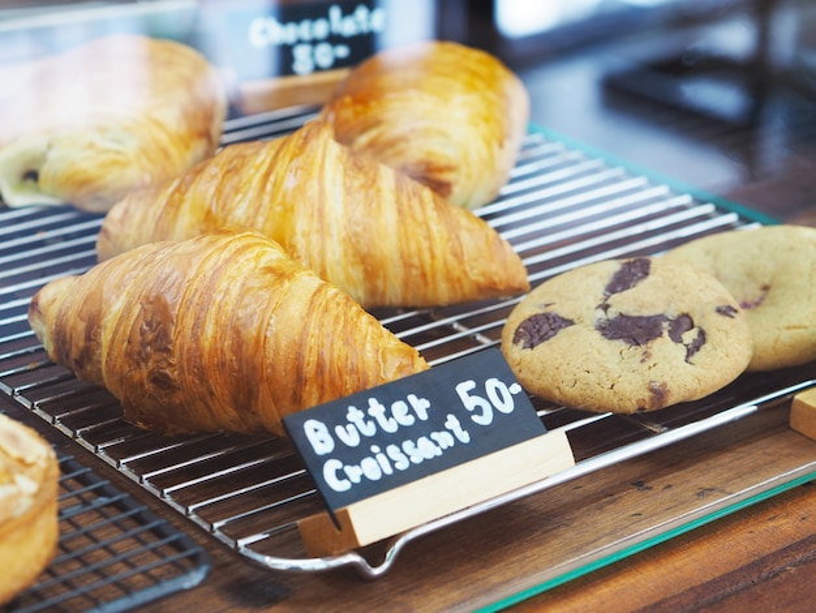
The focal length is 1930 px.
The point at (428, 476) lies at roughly 23 inches from the camera.
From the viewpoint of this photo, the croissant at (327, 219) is 28 inches away.
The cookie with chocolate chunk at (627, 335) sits 26 inches from the camera.
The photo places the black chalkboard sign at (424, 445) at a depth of 23 inches.
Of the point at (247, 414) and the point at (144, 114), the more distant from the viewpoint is the point at (144, 114).
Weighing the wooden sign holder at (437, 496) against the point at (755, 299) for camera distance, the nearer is the wooden sign holder at (437, 496).
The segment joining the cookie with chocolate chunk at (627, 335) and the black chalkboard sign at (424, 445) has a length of 4 inches.
